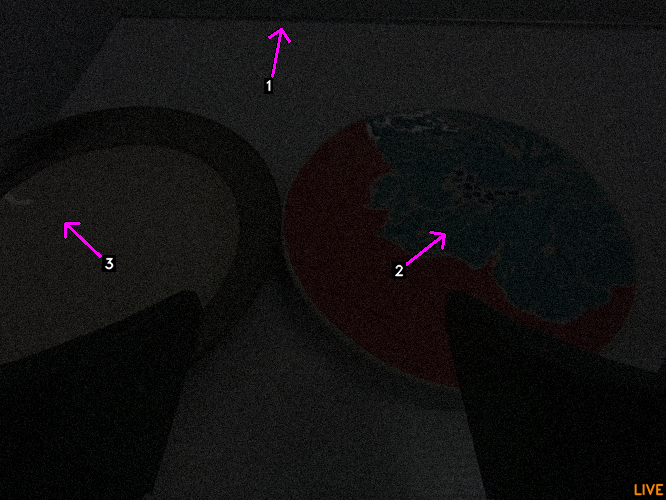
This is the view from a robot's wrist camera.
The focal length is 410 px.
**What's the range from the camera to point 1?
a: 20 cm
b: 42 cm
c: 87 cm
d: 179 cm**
b

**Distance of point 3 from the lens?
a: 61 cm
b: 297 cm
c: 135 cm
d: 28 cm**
d

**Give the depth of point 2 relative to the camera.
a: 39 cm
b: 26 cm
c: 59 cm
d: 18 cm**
b

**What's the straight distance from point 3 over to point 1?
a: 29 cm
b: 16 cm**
a

